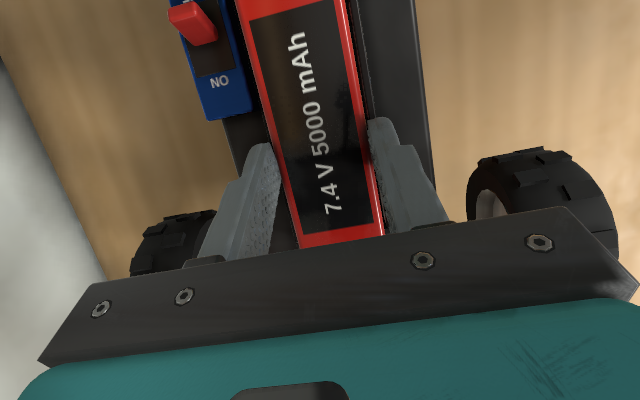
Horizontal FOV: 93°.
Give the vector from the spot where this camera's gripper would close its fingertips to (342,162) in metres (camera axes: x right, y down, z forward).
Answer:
(0.010, 0.007, -0.004)

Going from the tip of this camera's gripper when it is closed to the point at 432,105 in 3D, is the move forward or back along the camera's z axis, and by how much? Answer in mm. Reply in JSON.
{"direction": "forward", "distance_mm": 104}

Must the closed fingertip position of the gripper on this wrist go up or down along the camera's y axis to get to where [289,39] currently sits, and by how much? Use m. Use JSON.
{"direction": "up", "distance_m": 0.044}

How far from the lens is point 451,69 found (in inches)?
9.64

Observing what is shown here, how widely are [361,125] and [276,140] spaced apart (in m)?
0.04

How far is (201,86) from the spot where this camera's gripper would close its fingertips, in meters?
0.07

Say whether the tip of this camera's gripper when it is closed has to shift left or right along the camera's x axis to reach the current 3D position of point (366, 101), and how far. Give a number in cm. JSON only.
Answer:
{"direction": "right", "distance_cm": 2.3}

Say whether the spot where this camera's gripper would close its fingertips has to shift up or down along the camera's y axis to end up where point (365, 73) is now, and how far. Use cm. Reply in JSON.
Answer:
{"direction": "up", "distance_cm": 3.9}

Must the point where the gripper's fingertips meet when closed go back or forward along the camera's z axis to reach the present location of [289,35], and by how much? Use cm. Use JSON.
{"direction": "back", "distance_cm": 1.9}

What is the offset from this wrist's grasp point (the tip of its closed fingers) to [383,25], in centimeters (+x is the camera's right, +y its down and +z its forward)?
(3.2, -6.6, 1.0)

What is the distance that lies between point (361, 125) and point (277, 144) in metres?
0.04

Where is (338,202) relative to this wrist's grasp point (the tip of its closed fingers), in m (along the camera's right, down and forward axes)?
(0.008, 0.026, 0.003)

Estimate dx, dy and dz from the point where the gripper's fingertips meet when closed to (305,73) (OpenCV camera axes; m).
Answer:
(-0.007, -0.031, -0.014)

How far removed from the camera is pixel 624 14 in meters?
0.22

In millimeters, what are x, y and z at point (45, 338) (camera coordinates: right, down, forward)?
(-242, 122, 271)

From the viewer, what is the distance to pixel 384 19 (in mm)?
160

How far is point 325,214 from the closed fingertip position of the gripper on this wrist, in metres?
0.03

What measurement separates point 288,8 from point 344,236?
0.350 ft

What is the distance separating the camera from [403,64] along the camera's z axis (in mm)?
165

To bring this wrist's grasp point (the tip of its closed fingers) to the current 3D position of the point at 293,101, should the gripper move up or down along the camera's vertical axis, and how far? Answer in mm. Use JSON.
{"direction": "up", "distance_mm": 20}
